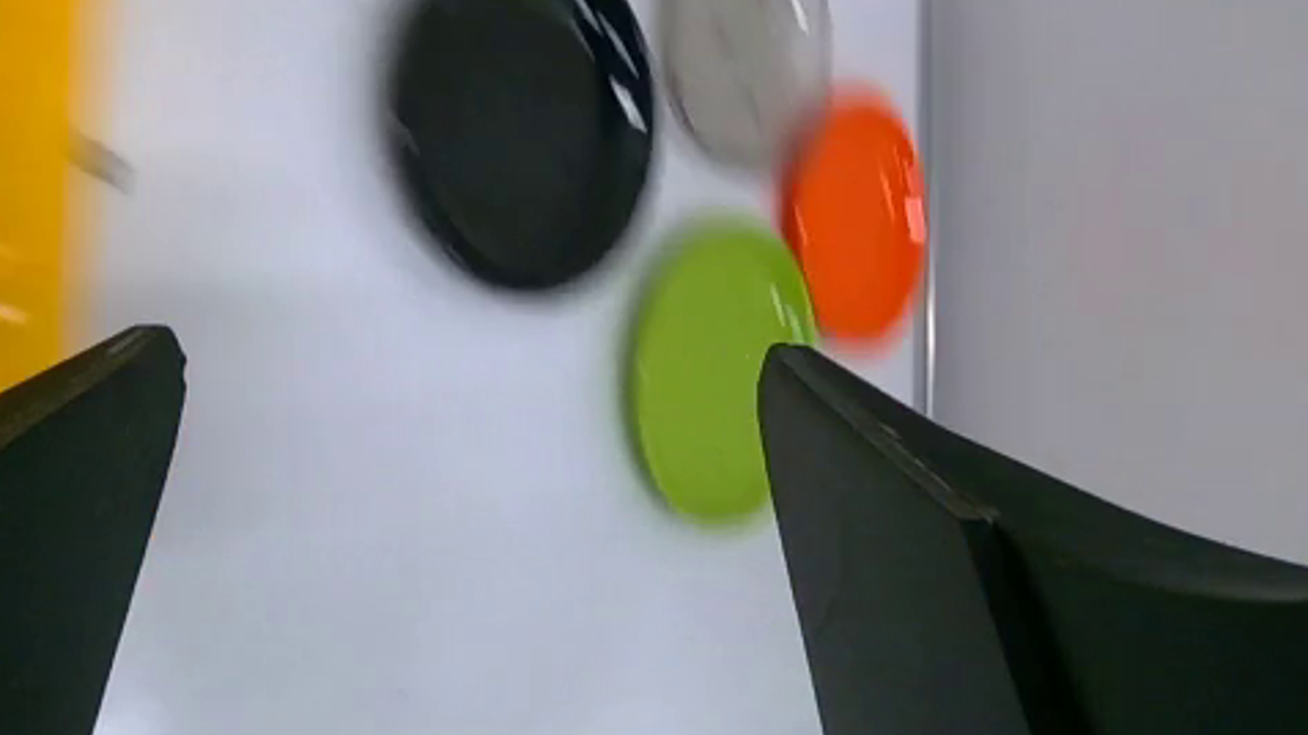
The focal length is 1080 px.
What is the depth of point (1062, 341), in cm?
72.2
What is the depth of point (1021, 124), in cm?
75.0
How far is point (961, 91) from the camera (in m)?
0.782
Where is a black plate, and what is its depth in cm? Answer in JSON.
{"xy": [522, 83], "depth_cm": 43.5}
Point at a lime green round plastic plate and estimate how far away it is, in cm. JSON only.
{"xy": [722, 297], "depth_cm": 53.8}
